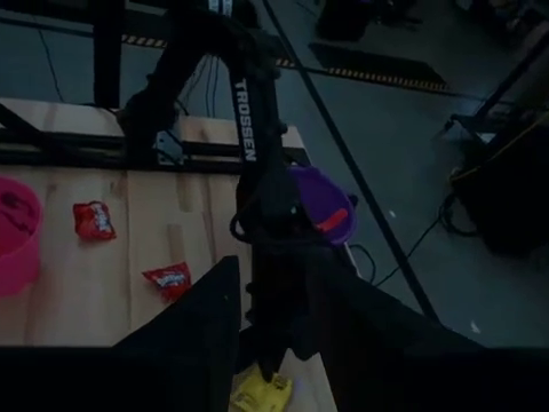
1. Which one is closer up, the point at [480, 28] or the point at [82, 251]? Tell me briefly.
The point at [82, 251] is nearer the lens.
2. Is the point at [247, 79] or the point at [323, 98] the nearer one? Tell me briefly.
The point at [247, 79] is closer to the camera.
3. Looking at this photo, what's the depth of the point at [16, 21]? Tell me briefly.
That's 2.32 m.
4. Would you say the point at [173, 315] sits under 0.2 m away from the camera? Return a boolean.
True
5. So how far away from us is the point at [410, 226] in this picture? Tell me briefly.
The depth is 2.28 m.
